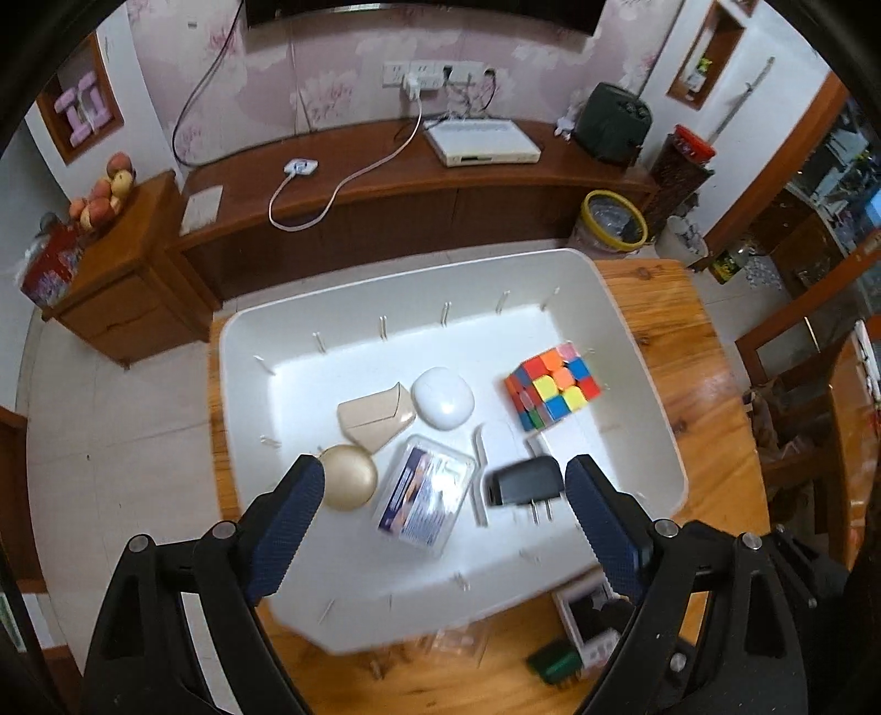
- In centimeters, what is the displacement from the camera's optical center to the black plug adapter? Use the axes x right, y down, z forward.
= [6.0, 8.5, 23.2]
- x, y, z in centimeters of the gold ball relative to the camera (x right, y down, z forward)?
= [-7.2, 8.4, 24.4]
